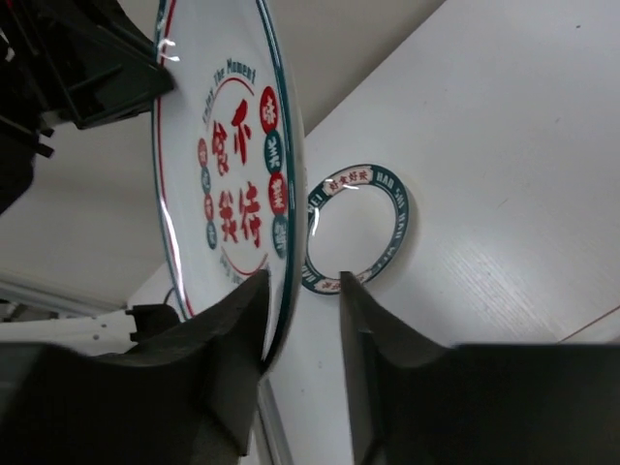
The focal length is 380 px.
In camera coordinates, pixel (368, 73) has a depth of 69.4 centimetres.
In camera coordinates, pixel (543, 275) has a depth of 37.2 centimetres.
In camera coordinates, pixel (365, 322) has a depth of 9.1 centimetres.
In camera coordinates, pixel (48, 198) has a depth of 64.8 centimetres.
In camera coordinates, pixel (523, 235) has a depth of 39.9 centimetres.
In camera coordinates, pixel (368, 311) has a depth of 9.9 centimetres.
